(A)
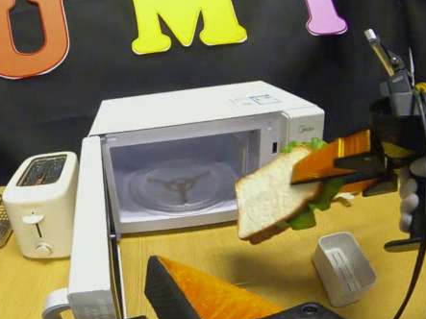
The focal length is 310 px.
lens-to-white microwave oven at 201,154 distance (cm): 72
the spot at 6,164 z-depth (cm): 76
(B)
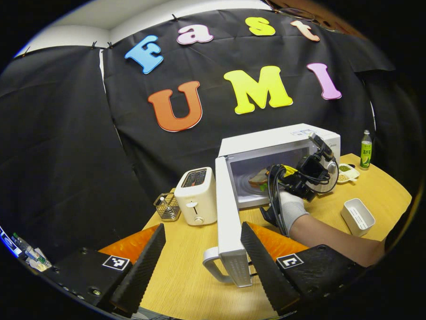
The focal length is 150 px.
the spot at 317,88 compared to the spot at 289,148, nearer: spot at 289,148
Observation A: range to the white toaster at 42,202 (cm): 43
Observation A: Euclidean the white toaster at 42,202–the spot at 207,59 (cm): 66
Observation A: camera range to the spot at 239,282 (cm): 48
